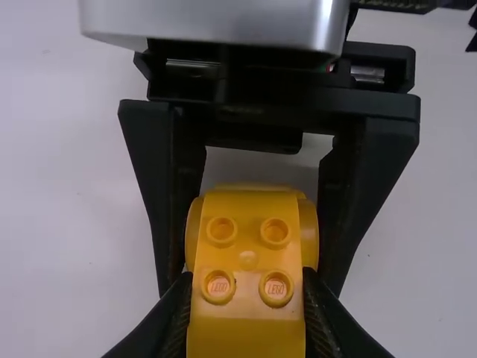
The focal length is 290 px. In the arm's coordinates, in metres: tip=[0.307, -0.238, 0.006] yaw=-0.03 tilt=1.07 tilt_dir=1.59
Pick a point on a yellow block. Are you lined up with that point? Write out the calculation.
Yellow block: pixel (250, 324)
Where the gripper would land if it went straight down: (246, 287)
Gap right in the picture ≈ 0.001 m
Gap up in the picture ≈ -0.013 m
Picture right, in the arm's axes = (cos(yaw), sin(yaw)) = (cos(-0.03), sin(-0.03)) = (1.000, -0.030)
Picture up, in the arm's axes = (-sin(yaw), cos(yaw)) = (0.030, 1.000)
Move = gap right × picture right + gap up × picture up = 0.001 × (1.000, -0.030) + (-0.013) × (0.030, 1.000) = (0.001, -0.013) m
New position = tip + move = (0.307, -0.238) + (0.001, -0.013) = (0.308, -0.251) m
Length of the move = √(0.001² + (-0.013)²) = 0.013 m
Lined up (within 0.02 m)? 0.013 < 0.02, so yes
